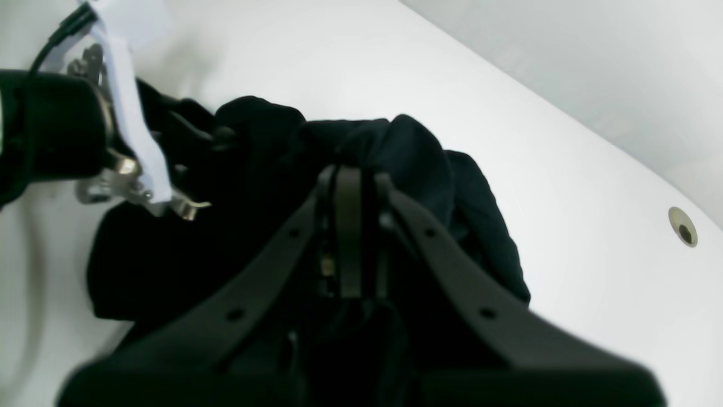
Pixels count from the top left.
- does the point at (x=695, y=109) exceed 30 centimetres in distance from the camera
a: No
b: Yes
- b: Yes
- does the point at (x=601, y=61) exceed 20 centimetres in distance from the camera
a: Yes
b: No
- a: Yes
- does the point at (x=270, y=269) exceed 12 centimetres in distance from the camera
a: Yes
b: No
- b: No
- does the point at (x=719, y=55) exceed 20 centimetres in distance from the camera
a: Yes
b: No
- a: Yes
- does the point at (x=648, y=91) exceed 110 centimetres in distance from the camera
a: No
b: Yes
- a: No
